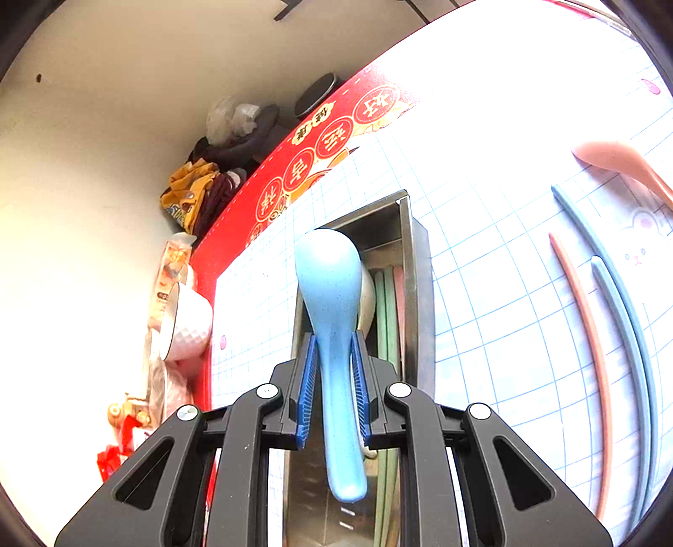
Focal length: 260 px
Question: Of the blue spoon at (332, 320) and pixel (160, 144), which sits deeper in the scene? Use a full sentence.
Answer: In terms of distance to the camera, between the blue spoon at (332, 320) and pixel (160, 144) the larger belongs to pixel (160, 144).

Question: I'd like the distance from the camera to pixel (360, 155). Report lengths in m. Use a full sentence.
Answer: From the lens, pixel (360, 155) is about 0.254 m away.

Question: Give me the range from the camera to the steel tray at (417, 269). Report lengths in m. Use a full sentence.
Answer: The steel tray at (417, 269) sits 0.131 m from the camera.

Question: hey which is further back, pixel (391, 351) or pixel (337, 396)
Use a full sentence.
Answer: In this photo, of pixel (391, 351) and pixel (337, 396), the more distant one is pixel (391, 351).

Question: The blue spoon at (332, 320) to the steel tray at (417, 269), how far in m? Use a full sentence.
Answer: The distance from the blue spoon at (332, 320) to the steel tray at (417, 269) is 0.051 m.

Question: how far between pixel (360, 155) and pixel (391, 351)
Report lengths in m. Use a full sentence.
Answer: The segment joining pixel (360, 155) and pixel (391, 351) has a length of 0.201 m.

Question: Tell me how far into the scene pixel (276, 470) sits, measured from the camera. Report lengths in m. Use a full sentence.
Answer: The scene depth at pixel (276, 470) is 0.206 m.

